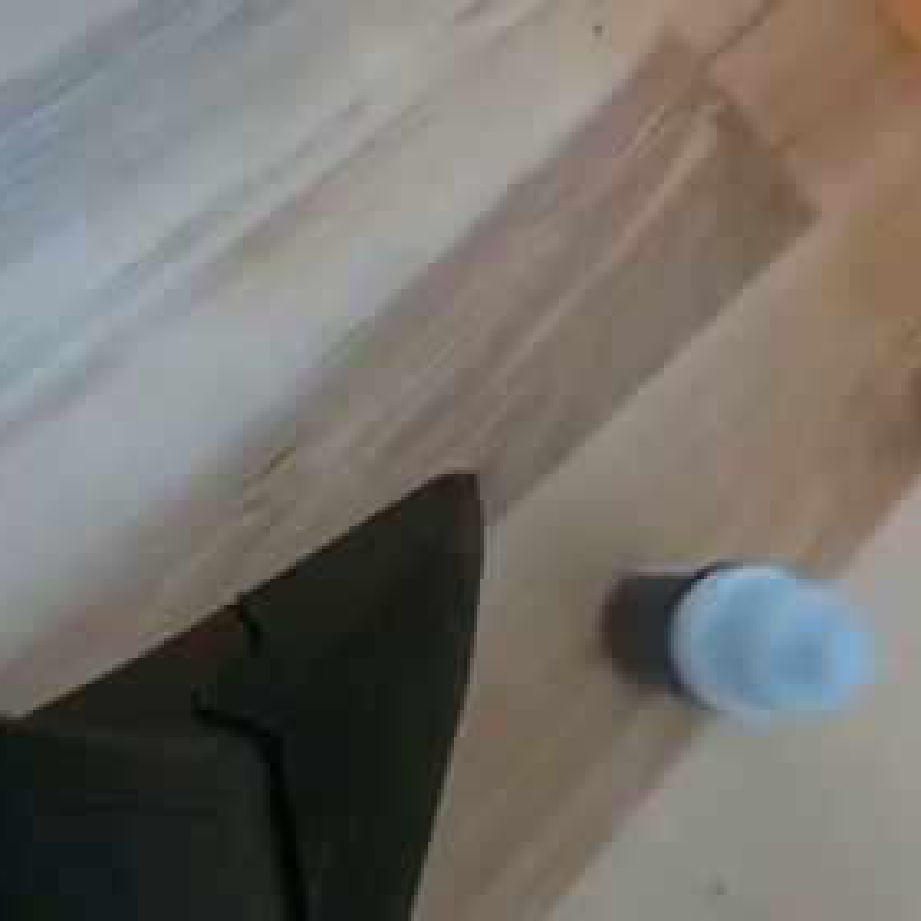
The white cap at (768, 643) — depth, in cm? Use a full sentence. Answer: The white cap at (768, 643) lies at roughly 12 cm from the camera.
